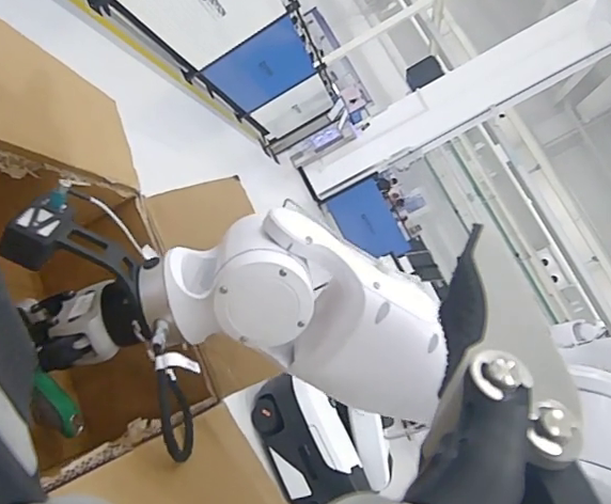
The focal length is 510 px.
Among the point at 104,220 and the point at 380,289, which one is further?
the point at 104,220

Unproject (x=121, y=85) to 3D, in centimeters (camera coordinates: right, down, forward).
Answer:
(-104.4, -95.5, 274.7)

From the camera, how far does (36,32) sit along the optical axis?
2.073 meters

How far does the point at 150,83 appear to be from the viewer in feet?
10.483

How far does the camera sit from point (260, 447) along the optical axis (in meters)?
2.314

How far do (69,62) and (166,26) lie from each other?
4.056ft

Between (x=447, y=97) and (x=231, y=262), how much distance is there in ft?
19.431

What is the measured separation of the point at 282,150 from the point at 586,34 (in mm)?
3203

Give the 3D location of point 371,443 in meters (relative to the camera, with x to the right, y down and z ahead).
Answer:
(0.277, 0.828, 2.356)

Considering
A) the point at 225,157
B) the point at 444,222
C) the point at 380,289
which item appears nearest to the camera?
the point at 380,289

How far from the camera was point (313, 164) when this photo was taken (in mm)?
6407

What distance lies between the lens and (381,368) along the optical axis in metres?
0.401

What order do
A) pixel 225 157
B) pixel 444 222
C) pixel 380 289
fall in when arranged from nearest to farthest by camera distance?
pixel 380 289 → pixel 225 157 → pixel 444 222

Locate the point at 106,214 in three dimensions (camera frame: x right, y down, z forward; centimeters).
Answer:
(-20.9, -4.0, 51.8)

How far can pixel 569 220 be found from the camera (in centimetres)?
680.8

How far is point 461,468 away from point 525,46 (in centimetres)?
619.4

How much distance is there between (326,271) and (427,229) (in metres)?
7.063

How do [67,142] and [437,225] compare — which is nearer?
[67,142]

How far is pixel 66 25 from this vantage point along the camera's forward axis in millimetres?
2384

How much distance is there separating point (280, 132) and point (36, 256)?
561.8cm

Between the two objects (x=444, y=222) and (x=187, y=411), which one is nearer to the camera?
(x=187, y=411)

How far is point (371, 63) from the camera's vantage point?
21.197 feet

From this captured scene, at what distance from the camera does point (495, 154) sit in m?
7.034
